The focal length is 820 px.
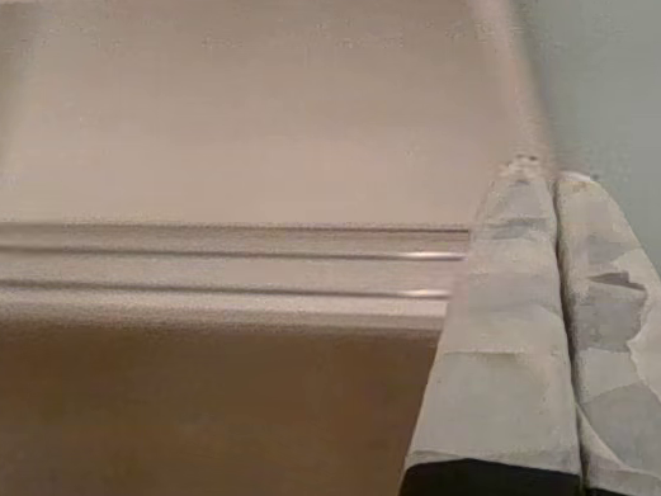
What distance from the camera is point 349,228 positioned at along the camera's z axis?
90.7 cm

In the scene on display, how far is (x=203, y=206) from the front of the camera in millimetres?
972

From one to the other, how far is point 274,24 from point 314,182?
0.22 m

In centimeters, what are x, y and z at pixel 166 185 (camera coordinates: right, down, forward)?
(-18.3, -7.2, 99.5)

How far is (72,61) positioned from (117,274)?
0.29 meters

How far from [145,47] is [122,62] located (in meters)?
0.03

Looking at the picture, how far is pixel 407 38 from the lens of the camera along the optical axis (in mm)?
951

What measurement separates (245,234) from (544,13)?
0.69 metres

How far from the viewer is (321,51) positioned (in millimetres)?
983

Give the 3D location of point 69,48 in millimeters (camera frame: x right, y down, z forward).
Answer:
(-322, -252, 1099)

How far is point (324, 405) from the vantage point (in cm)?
93.7

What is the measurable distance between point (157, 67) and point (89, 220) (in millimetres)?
203

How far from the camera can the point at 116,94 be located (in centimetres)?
105.5

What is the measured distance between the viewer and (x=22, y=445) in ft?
3.42

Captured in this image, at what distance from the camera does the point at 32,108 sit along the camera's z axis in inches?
42.89

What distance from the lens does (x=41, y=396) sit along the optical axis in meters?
1.06

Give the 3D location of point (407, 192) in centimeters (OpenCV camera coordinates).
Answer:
(8.7, -6.1, 89.5)

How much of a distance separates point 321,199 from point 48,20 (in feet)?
1.52
